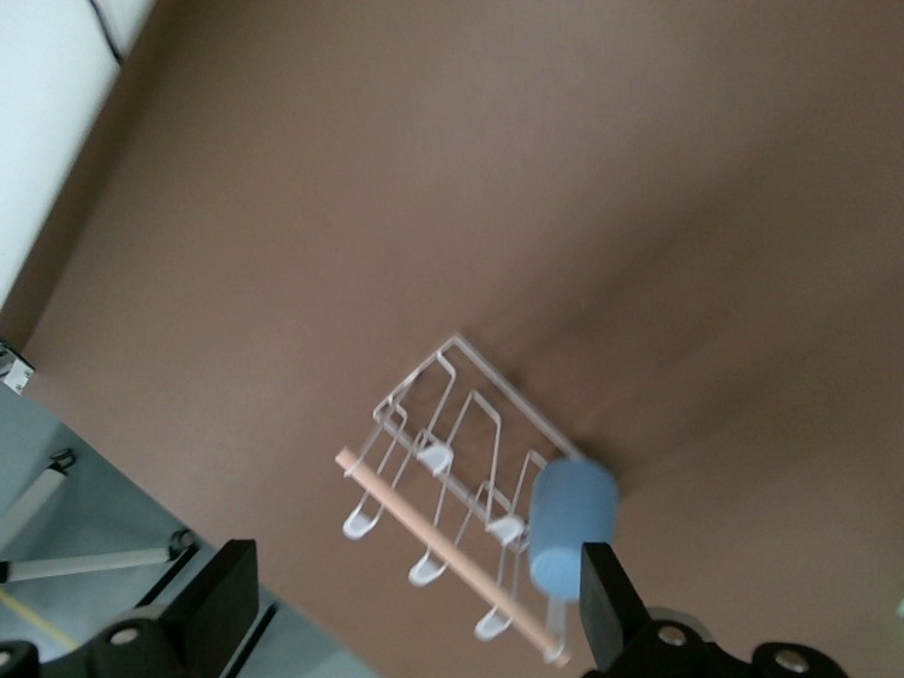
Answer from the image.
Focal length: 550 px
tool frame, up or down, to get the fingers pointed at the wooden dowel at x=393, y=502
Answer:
Down.
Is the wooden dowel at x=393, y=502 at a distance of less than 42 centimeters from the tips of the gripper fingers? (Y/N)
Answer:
Y.
